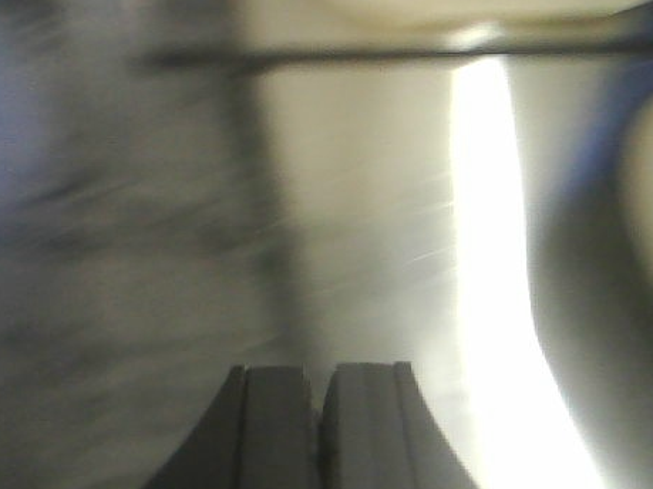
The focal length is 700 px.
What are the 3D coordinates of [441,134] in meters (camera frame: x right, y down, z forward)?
(0.064, -0.062, 0.392)

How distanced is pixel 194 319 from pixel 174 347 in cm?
1.6

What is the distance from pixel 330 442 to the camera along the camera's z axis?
0.303ft

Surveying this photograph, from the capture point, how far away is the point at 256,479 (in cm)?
8.4

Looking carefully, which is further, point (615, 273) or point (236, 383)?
point (615, 273)

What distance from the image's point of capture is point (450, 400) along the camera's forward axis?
32.2 centimetres

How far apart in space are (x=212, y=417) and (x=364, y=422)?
0.02 meters

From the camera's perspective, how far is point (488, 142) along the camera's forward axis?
0.39m

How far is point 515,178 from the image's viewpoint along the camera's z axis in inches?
15.03

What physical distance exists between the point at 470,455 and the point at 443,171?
0.488 ft

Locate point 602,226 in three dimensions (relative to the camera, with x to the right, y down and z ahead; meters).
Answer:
(0.144, -0.009, 0.372)

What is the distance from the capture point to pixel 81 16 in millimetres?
406

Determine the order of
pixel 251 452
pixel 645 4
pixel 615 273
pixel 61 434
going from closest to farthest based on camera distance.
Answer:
pixel 251 452 < pixel 61 434 < pixel 615 273 < pixel 645 4

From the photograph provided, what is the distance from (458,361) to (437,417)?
0.093 feet

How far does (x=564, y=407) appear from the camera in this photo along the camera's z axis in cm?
32.6

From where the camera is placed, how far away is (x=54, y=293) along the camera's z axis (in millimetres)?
327

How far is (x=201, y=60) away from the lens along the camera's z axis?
1.314ft

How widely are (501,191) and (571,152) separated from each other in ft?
0.17

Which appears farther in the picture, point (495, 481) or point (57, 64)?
point (57, 64)

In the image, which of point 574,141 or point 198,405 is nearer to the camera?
point 198,405

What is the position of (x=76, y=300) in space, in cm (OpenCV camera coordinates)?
(-11.6, 2.6, 32.6)

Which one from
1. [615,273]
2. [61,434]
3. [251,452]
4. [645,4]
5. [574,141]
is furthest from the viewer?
[645,4]

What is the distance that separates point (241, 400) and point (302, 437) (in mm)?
12
